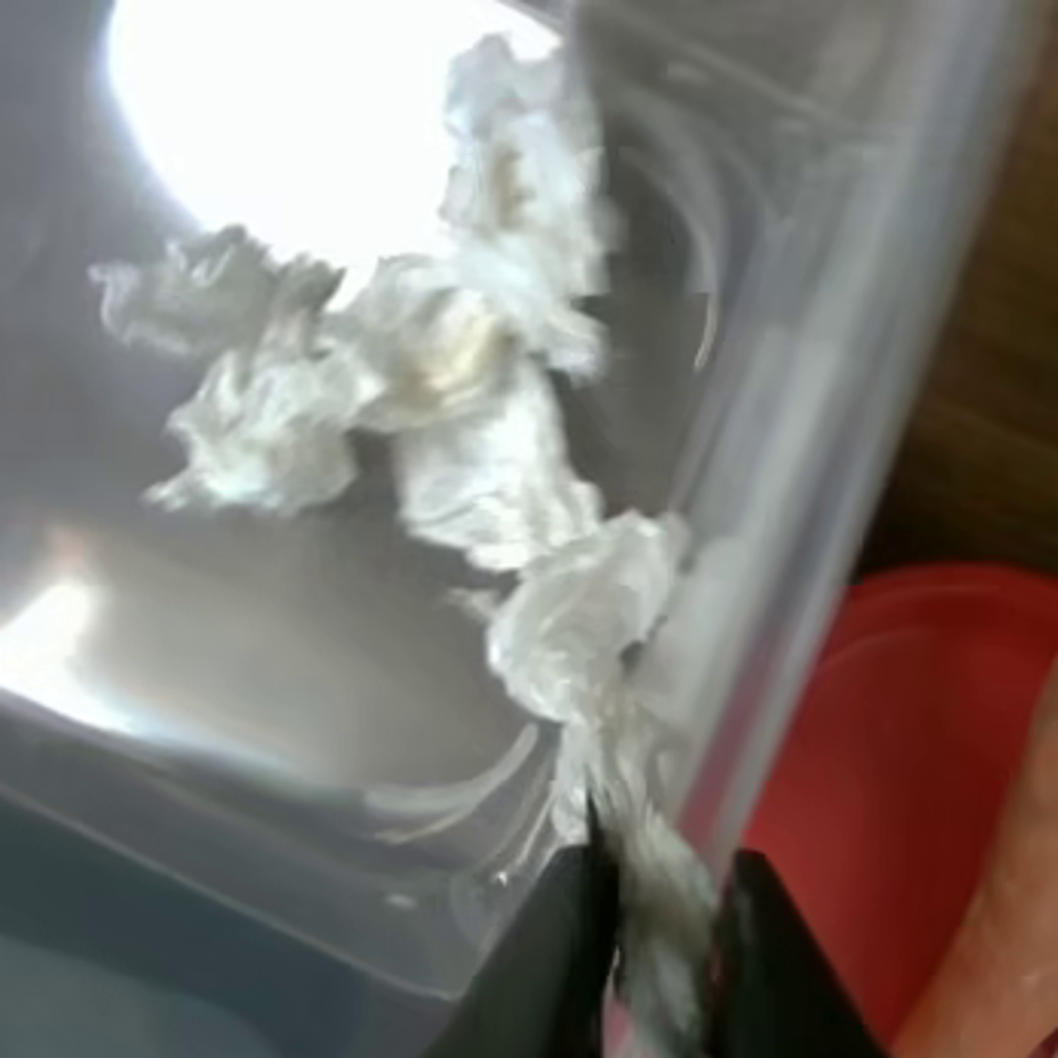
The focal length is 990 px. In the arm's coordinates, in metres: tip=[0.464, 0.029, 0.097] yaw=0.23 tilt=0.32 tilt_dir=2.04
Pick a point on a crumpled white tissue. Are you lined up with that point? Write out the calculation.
Crumpled white tissue: pixel (425, 364)
Spot straight below the gripper: (709, 638)
Gap right in the picture: about -0.055 m
Gap up in the picture: about 0.055 m
Picture right, in the arm's axes = (cos(yaw), sin(yaw)) = (cos(0.23), sin(0.23)) = (0.974, 0.228)
Picture up, in the arm's axes = (-sin(yaw), cos(yaw)) = (-0.228, 0.974)
Move = gap right * picture right + gap up * picture up = -0.055 * (0.974, 0.228) + 0.055 * (-0.228, 0.974) = (-0.066, 0.041) m
Target = tip + move = (0.464, 0.029) + (-0.066, 0.041) = (0.398, 0.070) m
Distance to move = sqrt((-0.066)^2 + 0.041^2) = 0.078 m
Lined up (within 0.02 m)? 0.078 >= 0.02, so no
